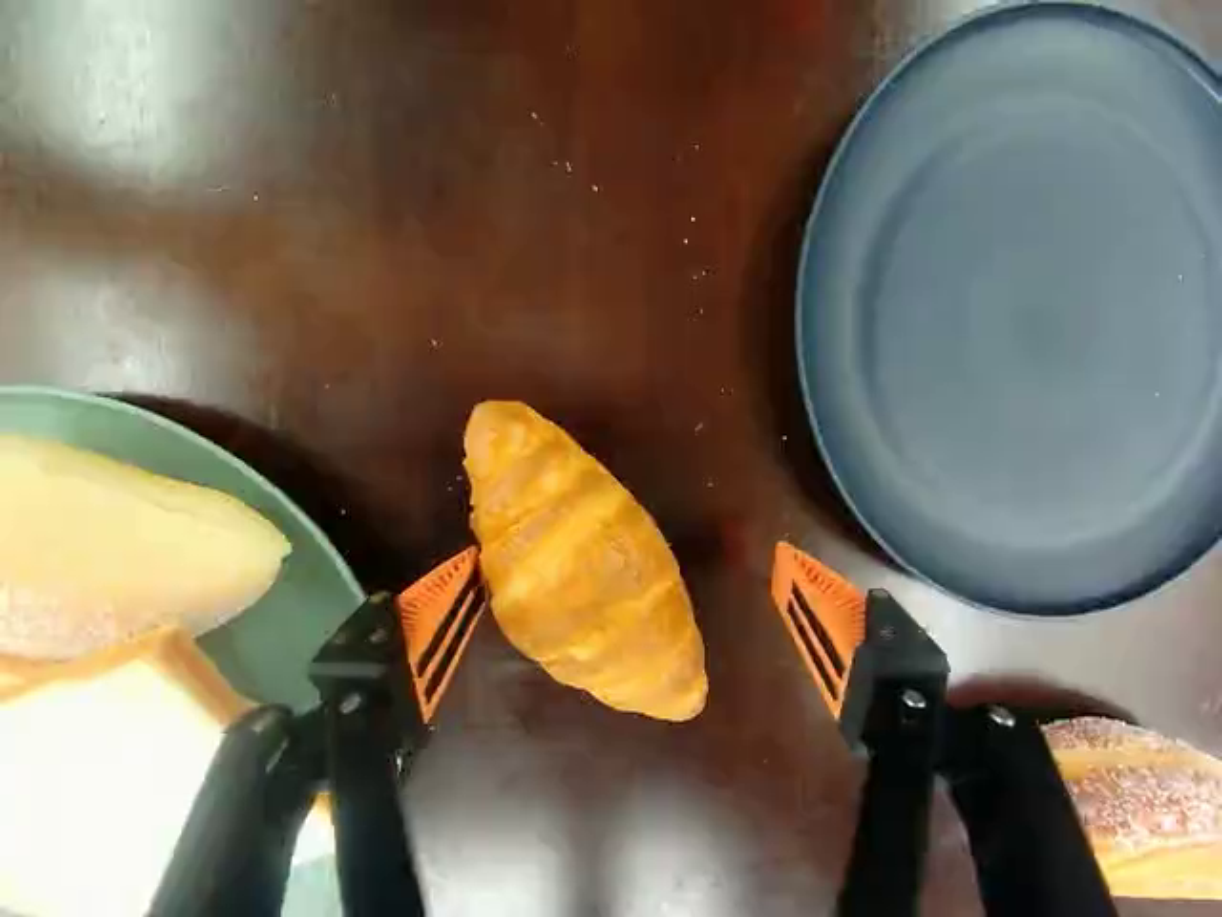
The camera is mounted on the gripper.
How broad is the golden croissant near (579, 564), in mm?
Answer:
approximately 62 mm
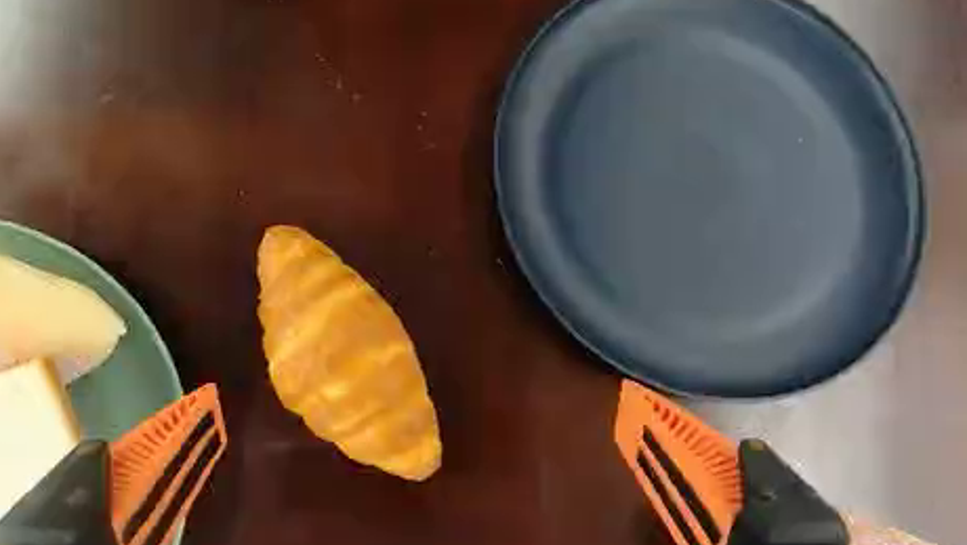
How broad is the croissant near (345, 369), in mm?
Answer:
approximately 65 mm
